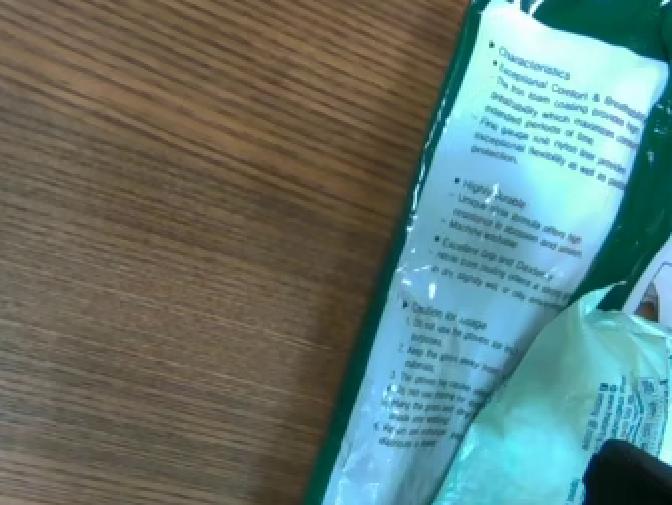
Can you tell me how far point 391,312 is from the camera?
166mm

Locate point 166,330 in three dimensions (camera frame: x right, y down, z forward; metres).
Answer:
(-0.044, 0.020, 0.165)

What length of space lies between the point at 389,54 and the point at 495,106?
1.16 inches

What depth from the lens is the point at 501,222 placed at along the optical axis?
170 mm

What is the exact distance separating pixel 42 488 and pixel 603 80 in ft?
0.590

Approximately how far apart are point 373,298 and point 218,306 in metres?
0.040

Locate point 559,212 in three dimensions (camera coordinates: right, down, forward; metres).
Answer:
(0.056, -0.010, 0.174)

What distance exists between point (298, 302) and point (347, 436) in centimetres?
3.7

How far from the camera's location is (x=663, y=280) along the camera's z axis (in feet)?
0.631

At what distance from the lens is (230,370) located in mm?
172

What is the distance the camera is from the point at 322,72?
164 mm

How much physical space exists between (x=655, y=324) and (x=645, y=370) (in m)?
0.028

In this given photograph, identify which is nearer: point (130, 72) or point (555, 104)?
point (130, 72)

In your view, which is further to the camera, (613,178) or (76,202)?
(613,178)

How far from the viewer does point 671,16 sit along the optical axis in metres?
0.176

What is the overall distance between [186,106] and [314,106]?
1.27 inches

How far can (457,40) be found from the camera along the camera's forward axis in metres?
0.168

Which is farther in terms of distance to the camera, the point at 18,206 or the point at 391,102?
the point at 391,102

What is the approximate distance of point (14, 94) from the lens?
5.63 inches

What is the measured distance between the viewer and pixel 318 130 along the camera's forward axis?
0.546ft

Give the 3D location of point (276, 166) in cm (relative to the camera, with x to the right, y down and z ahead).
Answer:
(-1.6, -2.2, 16.5)
